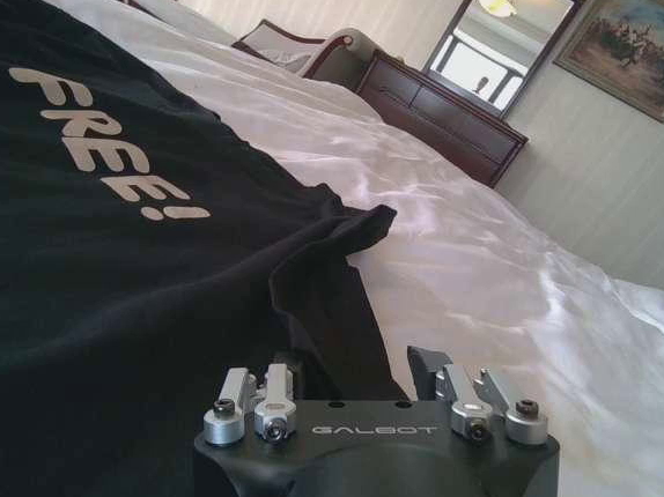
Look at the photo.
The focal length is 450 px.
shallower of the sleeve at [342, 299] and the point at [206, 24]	sleeve at [342, 299]
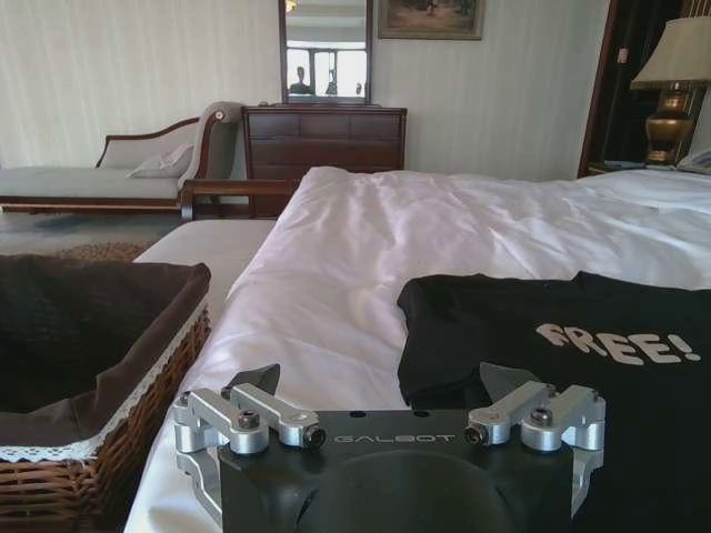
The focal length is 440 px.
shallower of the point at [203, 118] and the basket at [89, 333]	basket at [89, 333]
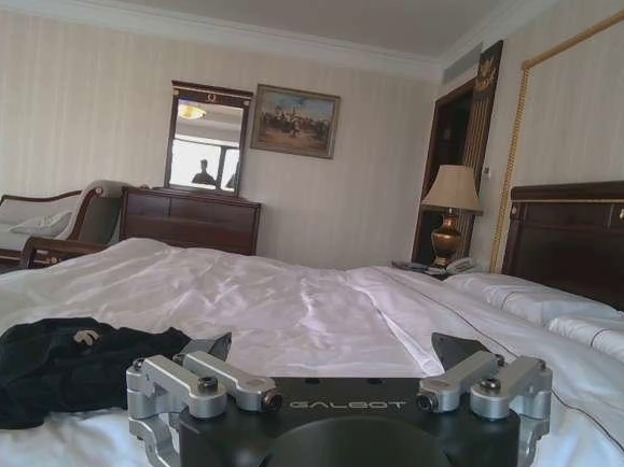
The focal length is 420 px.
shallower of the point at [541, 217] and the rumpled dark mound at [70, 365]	rumpled dark mound at [70, 365]
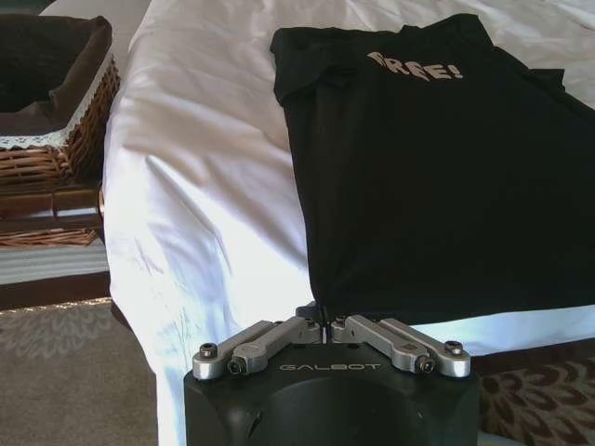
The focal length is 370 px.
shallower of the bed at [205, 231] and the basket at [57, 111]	bed
